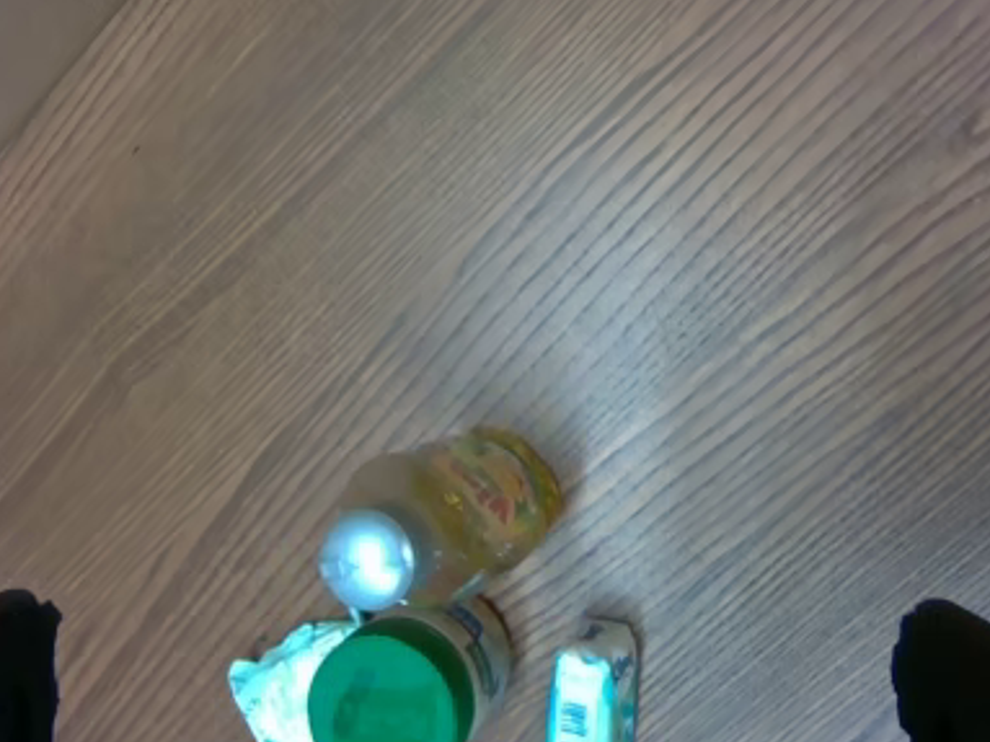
the green packet at <593, 686> position wrt fingertips - Right 3.9 centimetres, down 20.4 centimetres, forward 18.1 centimetres
